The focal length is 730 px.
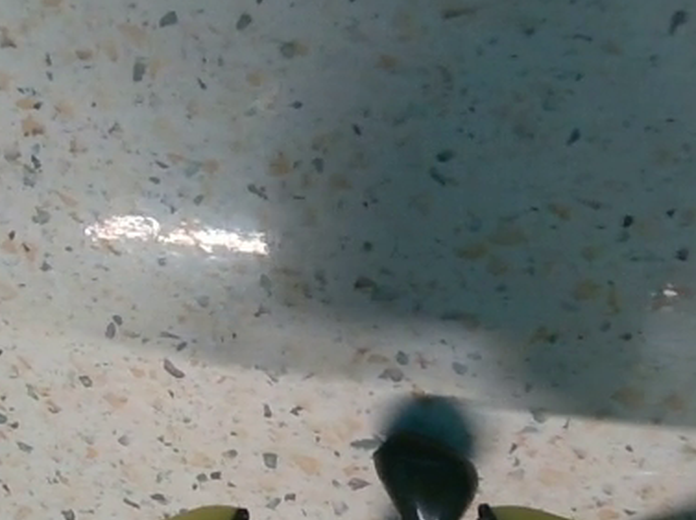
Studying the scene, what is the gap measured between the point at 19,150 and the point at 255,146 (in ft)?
0.118

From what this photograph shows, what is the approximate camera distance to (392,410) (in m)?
0.113

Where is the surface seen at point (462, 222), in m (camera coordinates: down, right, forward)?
(-0.005, 0.015, 0.097)

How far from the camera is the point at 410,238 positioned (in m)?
0.099

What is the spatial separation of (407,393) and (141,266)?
0.045 meters

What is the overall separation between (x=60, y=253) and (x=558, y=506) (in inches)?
3.47

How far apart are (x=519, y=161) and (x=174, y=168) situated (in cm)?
4.7

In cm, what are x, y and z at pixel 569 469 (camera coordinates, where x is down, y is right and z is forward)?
(3.2, 3.4, 11.1)

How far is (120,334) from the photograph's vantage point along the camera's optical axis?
0.381ft

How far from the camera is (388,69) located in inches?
3.53

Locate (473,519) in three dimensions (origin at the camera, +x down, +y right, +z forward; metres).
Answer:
(0.043, 0.021, 0.119)

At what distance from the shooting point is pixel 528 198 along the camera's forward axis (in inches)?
3.69

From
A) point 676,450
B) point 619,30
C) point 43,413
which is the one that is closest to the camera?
point 619,30

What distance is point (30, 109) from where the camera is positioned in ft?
0.333

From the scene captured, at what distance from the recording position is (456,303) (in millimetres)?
102

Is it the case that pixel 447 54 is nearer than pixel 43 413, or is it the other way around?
pixel 447 54

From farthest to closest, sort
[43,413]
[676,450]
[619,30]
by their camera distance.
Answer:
1. [43,413]
2. [676,450]
3. [619,30]

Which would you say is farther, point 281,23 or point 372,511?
point 372,511

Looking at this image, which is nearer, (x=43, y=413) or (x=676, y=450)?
(x=676, y=450)

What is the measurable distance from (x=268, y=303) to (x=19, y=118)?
0.145ft

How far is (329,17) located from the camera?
88 mm

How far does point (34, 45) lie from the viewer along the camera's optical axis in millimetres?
97

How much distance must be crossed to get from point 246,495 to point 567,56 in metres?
0.089
